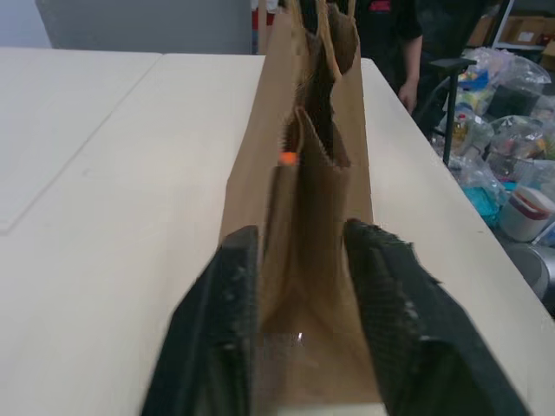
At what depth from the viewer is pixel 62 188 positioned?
294mm

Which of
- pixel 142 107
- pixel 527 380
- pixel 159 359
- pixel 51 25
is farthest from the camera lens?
pixel 51 25

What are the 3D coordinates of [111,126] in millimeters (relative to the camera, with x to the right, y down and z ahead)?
(-187, -94, 386)

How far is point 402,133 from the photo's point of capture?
42.3 centimetres

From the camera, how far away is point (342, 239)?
0.097 metres

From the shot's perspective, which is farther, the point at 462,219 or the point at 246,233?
the point at 462,219

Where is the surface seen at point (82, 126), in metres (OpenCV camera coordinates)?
(-0.218, -0.094, 0.383)

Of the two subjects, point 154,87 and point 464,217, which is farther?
point 154,87

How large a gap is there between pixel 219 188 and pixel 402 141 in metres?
0.231

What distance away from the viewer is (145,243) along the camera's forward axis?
24.9cm

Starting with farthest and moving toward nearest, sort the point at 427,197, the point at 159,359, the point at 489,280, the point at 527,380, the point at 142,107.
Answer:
the point at 142,107 > the point at 427,197 > the point at 489,280 > the point at 527,380 > the point at 159,359

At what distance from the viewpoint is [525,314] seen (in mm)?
226

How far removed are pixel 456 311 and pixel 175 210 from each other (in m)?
0.243

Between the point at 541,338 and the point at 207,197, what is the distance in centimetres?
25.5

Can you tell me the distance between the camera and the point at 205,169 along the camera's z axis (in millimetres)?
327

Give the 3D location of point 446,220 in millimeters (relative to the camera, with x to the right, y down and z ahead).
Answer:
(146, 9, 297)

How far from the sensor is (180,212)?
276 millimetres

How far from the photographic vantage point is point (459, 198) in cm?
32.1

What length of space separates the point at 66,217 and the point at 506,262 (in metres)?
0.342

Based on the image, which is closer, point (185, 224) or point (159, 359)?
point (159, 359)

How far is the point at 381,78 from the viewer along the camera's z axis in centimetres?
57.4

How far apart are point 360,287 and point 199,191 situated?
0.236m

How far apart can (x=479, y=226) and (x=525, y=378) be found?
0.134 m
